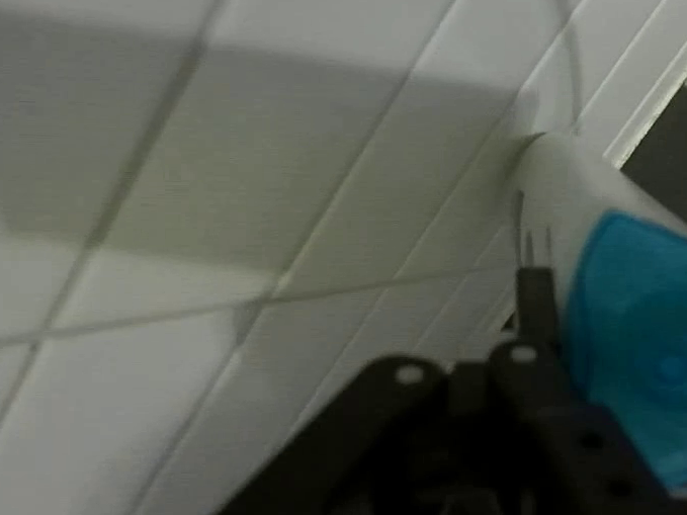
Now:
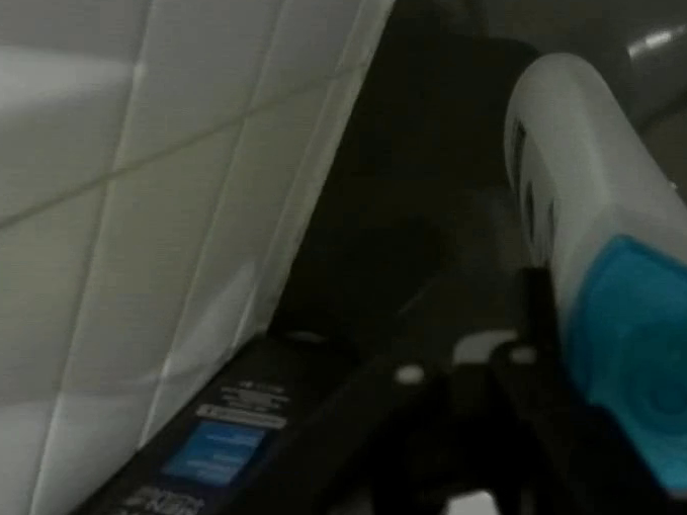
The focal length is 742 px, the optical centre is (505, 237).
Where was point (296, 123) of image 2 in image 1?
[492, 293]
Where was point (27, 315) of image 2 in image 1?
[304, 370]
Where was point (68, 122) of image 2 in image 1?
[395, 237]
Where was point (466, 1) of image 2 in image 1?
hidden
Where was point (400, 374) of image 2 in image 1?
on the gripper
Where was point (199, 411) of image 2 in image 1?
out of view
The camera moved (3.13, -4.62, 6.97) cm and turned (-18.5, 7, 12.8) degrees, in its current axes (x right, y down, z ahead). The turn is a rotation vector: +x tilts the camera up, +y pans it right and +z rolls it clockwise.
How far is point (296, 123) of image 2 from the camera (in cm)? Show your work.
Match in image 1: (492, 293)
Lens distortion: small
With the camera's turn undone = (492, 293) rotated by (18.5, -7, -12.8) degrees = (385, 63)
Shift in x = 385 - 296 = 89 px
Pixels from centre = 385 - 505 = -120 px
Depth = (focal length · move right - pixels from centre · move ahead) / shift = (742 · 3.13 - (-120) · 6.97) / 89 = (2322.46 - (-836.4)) / 89 = 3158.86 / 89 = 35.5 cm
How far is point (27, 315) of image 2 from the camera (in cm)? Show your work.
Match in image 1: (304, 370)
Lens distortion: small
With the camera's turn undone = (304, 370) rotated by (18.5, -7, -12.8) degrees = (216, 183)
Shift in x = 216 - 27 = 189 px
Pixels from centre = 216 - 505 = -289 px
Depth = (focal length · move right - pixels from centre · move ahead) / shift = (742 · 3.13 - (-289) · 6.97) / 189 = (2322.46 - (-2014.33)) / 189 = 4336.79 / 189 = 22.9 cm
